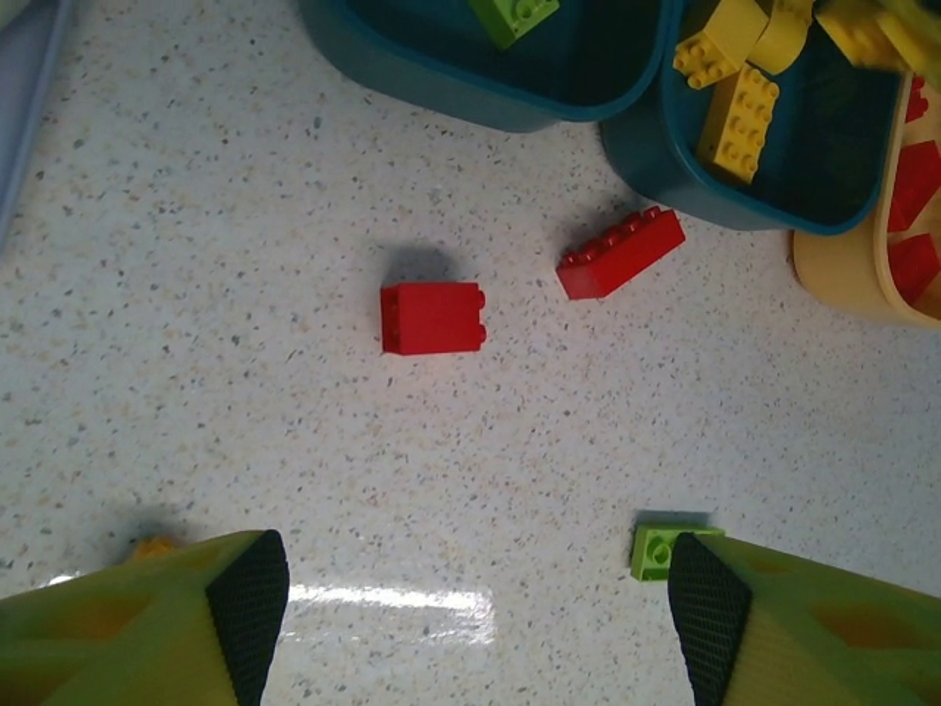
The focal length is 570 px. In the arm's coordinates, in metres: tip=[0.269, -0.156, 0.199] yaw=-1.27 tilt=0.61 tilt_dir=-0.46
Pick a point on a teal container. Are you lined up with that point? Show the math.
Teal container: pixel (422, 58)
Where the gripper would land if lowered straight down: (302, 410)
Gap right in the image ≈ 0.034 m
Gap up in the image ≈ 0.138 m
Image right, in the arm's axes = (cos(yaw), sin(yaw)) = (cos(-1.27), sin(-1.27)) = (0.296, -0.955)
Image up, in the arm's axes = (-sin(yaw), cos(yaw)) = (0.955, 0.296)
Move = gap right * image right + gap up * image up = 0.034 * (0.296, -0.955) + 0.138 * (0.955, 0.296) = (0.142, 0.008) m
Target = tip + move = (0.269, -0.156) + (0.142, 0.008) = (0.411, -0.148) m
Length of the move = sqrt(0.142^2 + 0.008^2) = 0.142 m
Lined up (within 0.02 m)? 0.142 >= 0.02, so no
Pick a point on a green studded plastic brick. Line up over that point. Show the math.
Green studded plastic brick: pixel (655, 540)
Where the gripper would land if lowered straight down: (302, 410)
Gap right in the image ≈ 0.201 m
Gap up in the image ≈ -0.089 m
Image right, in the arm's axes = (cos(yaw), sin(yaw)) = (cos(-1.27), sin(-1.27)) = (0.296, -0.955)
Image up, in the arm's axes = (-sin(yaw), cos(yaw)) = (0.955, 0.296)
Move = gap right * image right + gap up * image up = 0.201 * (0.296, -0.955) + (-0.089) * (0.955, 0.296) = (-0.025, -0.218) m
Target = tip + move = (0.269, -0.156) + (-0.025, -0.218) = (0.244, -0.374) m
Length of the move = sqrt((-0.025)^2 + (-0.218)^2) = 0.219 m
Lined up before the move (within 0.02 m)? 0.219 >= 0.02, so no
